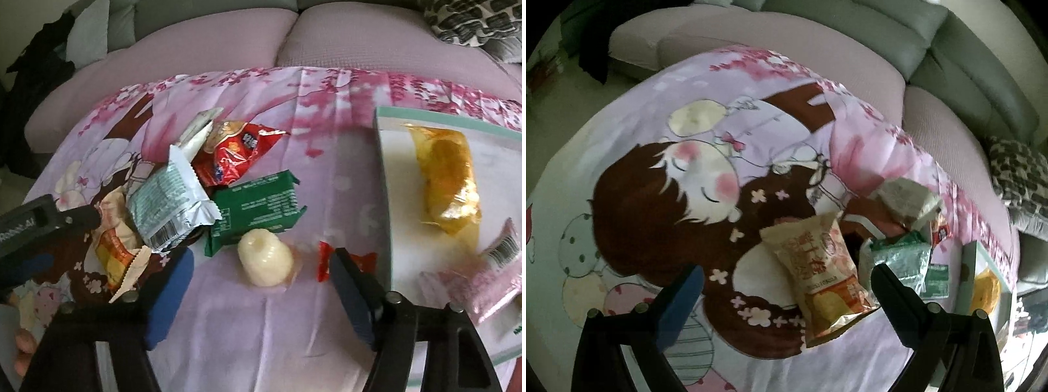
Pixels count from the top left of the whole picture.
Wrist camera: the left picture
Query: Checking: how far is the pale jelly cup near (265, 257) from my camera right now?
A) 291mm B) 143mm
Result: B)
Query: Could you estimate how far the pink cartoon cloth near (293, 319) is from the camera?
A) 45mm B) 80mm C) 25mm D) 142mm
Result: D)
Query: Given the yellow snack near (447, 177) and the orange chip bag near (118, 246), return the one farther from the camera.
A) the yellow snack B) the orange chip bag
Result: B)
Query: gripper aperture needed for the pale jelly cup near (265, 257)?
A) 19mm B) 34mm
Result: B)
